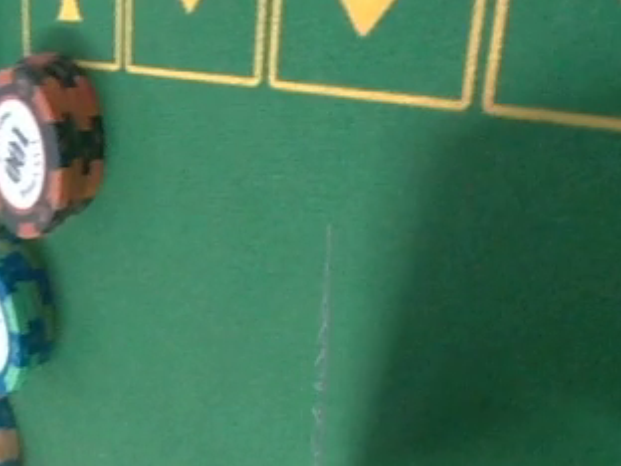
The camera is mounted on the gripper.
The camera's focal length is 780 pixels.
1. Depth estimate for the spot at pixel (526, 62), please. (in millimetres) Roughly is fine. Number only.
113
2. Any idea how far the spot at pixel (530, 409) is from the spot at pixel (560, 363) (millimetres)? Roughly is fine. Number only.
9
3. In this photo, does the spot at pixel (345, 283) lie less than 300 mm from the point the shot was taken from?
yes
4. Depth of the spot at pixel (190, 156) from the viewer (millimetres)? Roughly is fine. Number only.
166
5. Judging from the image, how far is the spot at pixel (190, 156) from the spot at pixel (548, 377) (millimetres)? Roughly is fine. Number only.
88
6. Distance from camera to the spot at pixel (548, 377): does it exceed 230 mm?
no
